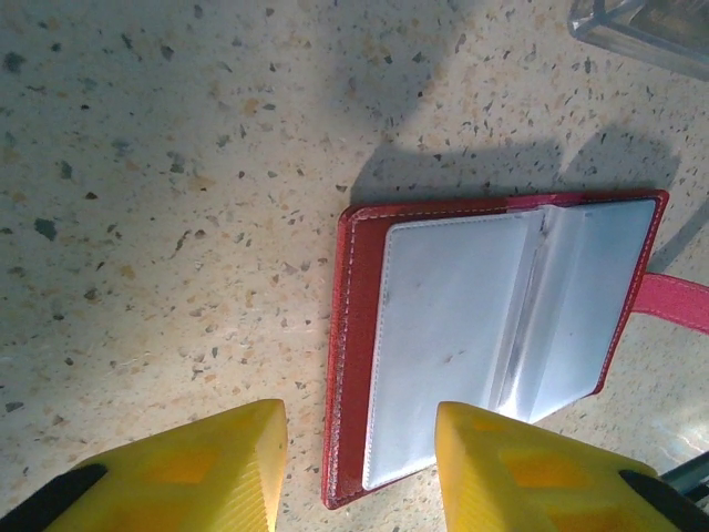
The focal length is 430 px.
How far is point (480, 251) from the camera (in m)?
0.131
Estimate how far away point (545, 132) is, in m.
0.139
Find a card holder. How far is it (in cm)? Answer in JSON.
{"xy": [489, 321], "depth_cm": 14.6}
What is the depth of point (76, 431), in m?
0.099
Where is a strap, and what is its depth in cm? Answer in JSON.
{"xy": [678, 302], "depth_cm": 20.4}
